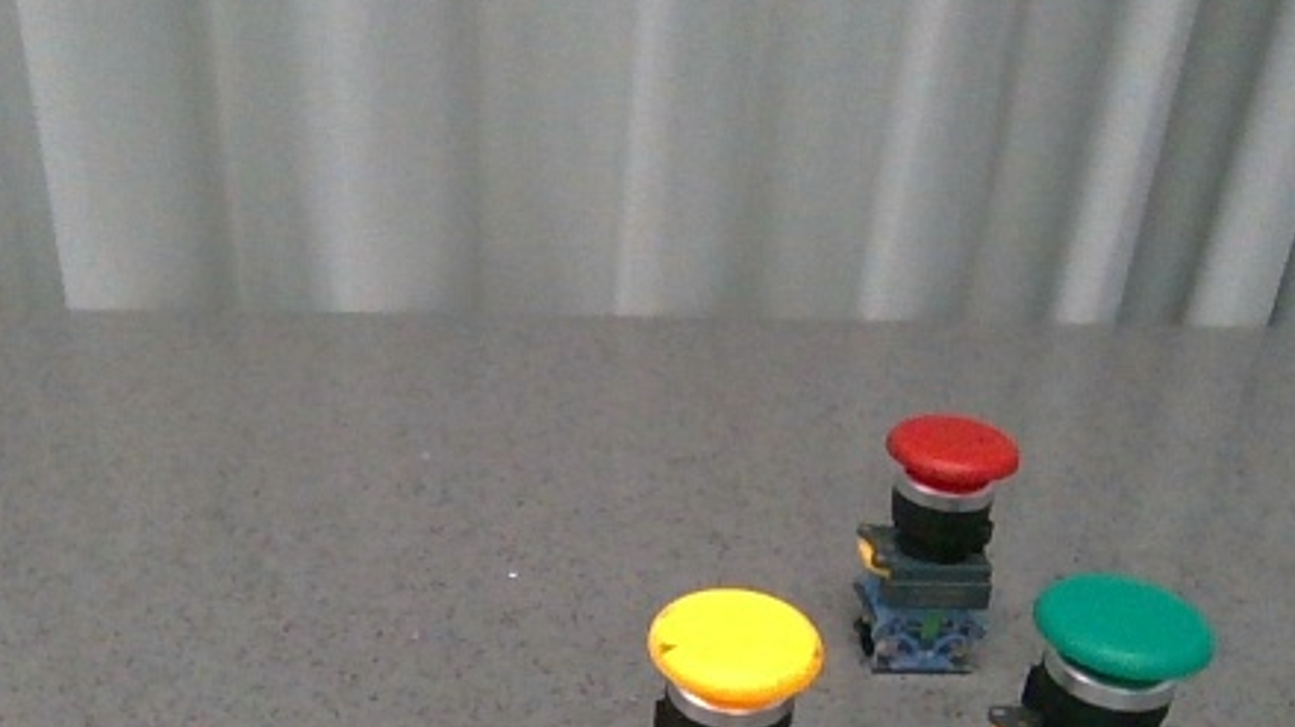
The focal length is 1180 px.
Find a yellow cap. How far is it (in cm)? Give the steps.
Pixel: (743, 651)
Opposite edges: (648, 649), (822, 649)
Size in pixels = 822 - 648 = 174 px
Real size ≈ 3.8 cm
Depth = focal length * real size / size in pixels = 1180 * 3.8 / 174 = 25.8 cm
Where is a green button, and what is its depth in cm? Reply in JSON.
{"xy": [1116, 625], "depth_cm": 27.0}
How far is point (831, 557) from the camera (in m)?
0.44
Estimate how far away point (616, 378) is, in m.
0.60
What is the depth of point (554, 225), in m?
0.67
